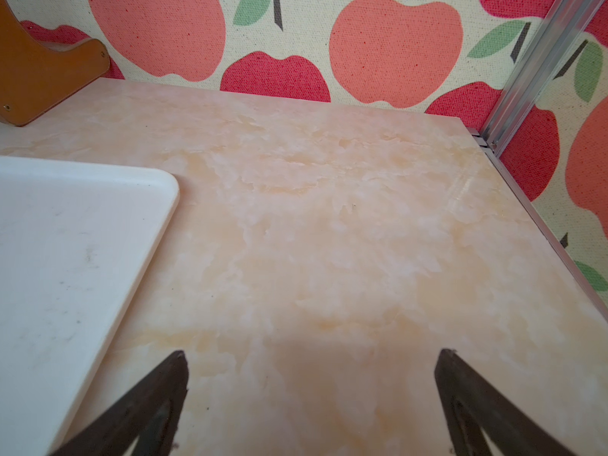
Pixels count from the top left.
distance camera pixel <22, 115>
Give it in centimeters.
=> 28.6 centimeters.
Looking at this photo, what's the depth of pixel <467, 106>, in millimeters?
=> 385 millimeters.
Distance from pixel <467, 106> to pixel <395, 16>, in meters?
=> 0.168 meters.
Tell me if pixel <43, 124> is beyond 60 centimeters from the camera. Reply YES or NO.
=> NO.
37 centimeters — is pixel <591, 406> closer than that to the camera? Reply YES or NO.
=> YES.
